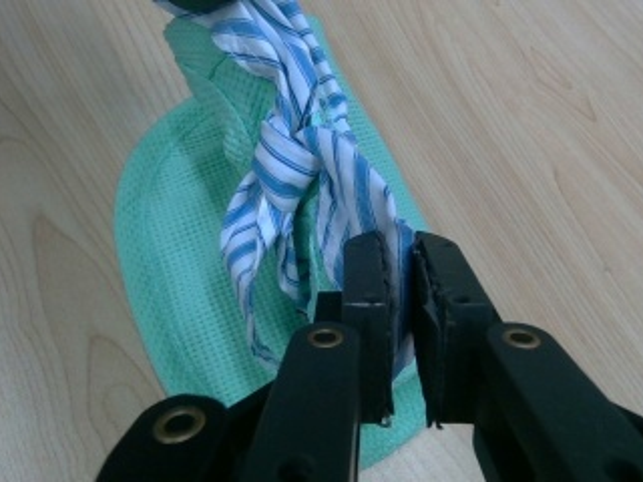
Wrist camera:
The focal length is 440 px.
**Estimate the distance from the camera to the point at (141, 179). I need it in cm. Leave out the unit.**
19.4

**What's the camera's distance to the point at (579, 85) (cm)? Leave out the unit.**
25.2

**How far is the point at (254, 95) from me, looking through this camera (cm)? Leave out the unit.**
12.5

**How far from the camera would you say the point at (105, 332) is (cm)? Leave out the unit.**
17.1

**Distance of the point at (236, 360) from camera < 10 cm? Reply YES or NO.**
NO

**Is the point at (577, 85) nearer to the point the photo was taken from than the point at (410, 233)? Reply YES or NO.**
NO

